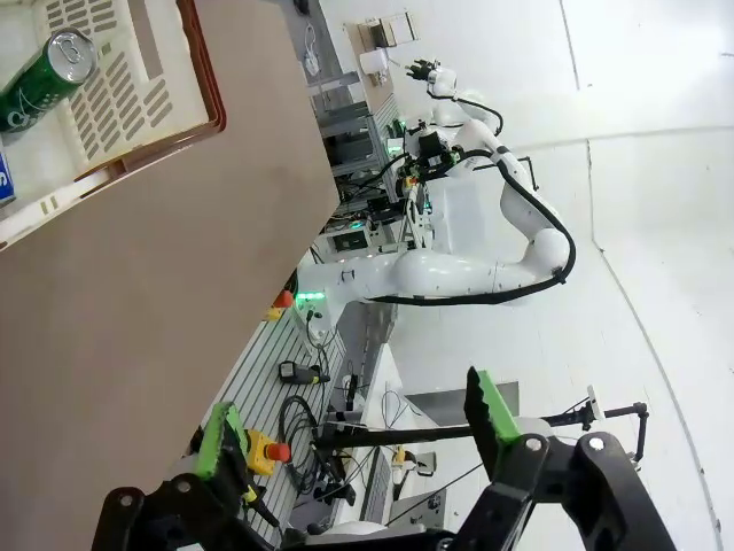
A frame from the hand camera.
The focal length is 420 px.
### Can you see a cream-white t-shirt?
no

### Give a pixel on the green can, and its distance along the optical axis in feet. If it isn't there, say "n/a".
[43, 78], 0.7 feet

